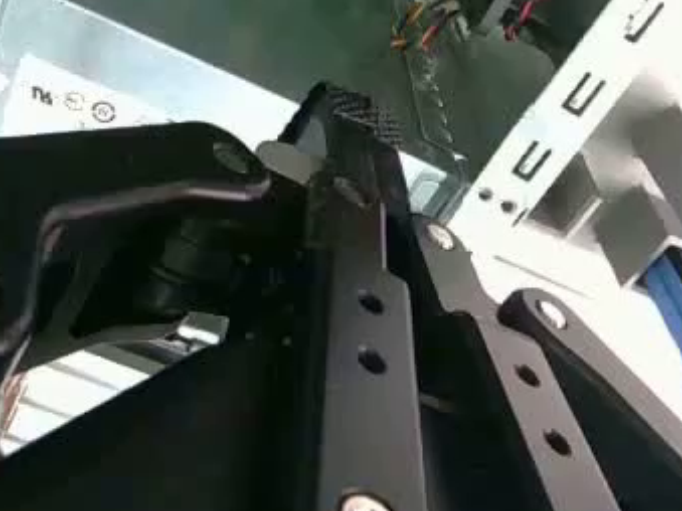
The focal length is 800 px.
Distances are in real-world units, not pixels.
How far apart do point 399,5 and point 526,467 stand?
274 mm

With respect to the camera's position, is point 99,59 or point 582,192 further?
point 582,192

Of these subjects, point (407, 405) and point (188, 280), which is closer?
point (407, 405)

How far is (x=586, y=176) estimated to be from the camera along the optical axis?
0.382 meters

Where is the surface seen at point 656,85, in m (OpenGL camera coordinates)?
(0.148, 0.080, -0.379)

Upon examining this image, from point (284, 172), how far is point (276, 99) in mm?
95

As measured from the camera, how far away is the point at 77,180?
9.1cm

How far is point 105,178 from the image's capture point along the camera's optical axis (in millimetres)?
94

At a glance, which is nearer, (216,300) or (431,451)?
(431,451)

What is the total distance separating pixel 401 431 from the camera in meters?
0.077

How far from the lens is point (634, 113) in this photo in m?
0.389

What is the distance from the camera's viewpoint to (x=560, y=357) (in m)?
0.111

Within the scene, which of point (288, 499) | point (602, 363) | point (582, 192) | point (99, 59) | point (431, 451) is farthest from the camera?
point (582, 192)

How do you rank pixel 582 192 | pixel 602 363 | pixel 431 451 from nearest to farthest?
pixel 431 451
pixel 602 363
pixel 582 192

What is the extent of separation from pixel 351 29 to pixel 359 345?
0.215 m

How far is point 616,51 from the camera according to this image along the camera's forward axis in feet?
0.624

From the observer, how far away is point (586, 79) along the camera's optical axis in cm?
19.5

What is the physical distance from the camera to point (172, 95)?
8.34 inches

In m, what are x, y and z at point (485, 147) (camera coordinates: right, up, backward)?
(0.042, 0.032, -0.236)

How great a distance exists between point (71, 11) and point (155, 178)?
120 mm

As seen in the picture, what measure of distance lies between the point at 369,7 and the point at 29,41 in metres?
0.150

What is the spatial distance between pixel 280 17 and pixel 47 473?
0.711 ft

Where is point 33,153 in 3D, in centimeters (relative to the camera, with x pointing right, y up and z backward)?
(-3.6, 1.2, -9.1)
